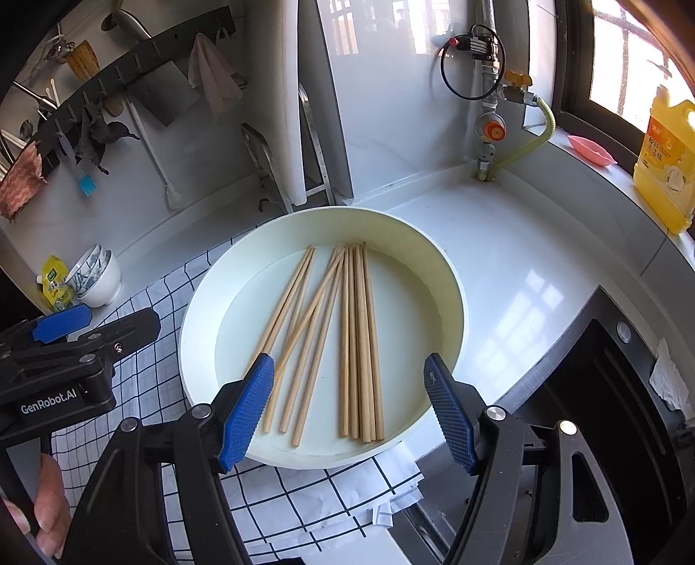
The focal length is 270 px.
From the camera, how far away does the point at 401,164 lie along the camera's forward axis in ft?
1.284

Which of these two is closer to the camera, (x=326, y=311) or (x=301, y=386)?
(x=301, y=386)

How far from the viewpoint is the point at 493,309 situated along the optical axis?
0.298 metres

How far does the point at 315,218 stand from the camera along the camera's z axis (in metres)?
0.333

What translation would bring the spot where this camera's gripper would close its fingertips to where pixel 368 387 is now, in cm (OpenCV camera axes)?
(1.7, 4.8, 10.8)

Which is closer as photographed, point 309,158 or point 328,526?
point 328,526

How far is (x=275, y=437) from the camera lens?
224mm

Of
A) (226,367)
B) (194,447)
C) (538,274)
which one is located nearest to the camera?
(194,447)

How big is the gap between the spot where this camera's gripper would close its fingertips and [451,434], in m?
0.062

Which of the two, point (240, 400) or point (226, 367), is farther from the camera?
point (226, 367)

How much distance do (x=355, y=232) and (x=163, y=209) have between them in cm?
45.7

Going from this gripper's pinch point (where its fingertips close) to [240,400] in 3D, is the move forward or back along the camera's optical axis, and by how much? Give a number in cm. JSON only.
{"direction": "back", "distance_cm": 5.0}

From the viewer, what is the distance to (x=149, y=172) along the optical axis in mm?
396

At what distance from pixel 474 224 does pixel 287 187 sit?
0.295m

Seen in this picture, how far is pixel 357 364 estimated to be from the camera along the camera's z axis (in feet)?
0.838

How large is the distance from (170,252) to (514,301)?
634 mm

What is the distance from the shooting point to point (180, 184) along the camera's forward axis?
451 mm

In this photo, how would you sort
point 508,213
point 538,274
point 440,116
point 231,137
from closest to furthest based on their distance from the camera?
1. point 538,274
2. point 440,116
3. point 508,213
4. point 231,137

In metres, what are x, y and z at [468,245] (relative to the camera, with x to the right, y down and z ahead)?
(0.177, -0.075, 0.364)

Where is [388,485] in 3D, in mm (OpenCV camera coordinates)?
(38, 177, 202)

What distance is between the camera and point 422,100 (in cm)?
31.7

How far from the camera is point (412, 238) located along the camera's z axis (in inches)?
11.49

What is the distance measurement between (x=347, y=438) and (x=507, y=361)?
193mm

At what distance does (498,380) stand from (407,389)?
0.108 metres

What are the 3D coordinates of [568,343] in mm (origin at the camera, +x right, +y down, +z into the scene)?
(281, 60, 251)

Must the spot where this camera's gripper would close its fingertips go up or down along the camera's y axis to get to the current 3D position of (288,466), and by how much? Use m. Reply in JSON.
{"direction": "down", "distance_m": 0.085}

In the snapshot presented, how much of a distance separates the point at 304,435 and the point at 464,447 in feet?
0.634
